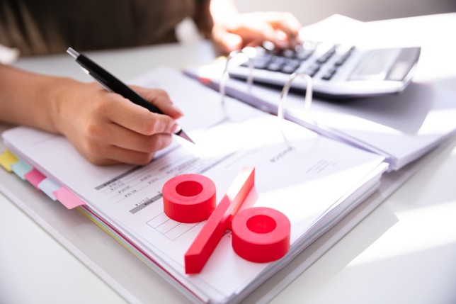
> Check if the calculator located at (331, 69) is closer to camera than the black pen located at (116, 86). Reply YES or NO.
NO.
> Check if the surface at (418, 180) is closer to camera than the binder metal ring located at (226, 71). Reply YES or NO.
YES.
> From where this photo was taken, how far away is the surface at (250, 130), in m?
Approximately 0.55 m.
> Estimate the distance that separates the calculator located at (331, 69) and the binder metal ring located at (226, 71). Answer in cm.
About 10 cm apart.
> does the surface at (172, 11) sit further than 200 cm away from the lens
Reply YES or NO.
NO.
